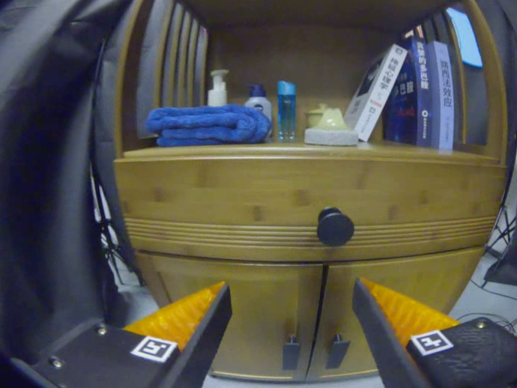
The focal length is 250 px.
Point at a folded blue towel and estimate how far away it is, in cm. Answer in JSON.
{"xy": [207, 123], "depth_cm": 30.2}
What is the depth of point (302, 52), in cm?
54.0
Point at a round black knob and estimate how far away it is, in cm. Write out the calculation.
Location: (336, 227)
Edges: (317, 225), (355, 229)
Span in the image = √((355 − 317)² + (229 − 225)²) = 38 px
Physical span ≈ 3.8 cm
Depth = focal length × physical span / span in the image = 250 × 3.8 / 38 = 25.0 cm
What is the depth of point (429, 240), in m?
0.287
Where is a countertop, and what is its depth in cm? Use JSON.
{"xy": [300, 152], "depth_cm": 26.1}
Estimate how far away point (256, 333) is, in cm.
34.0
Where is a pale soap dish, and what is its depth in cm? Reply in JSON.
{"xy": [330, 129], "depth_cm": 30.0}
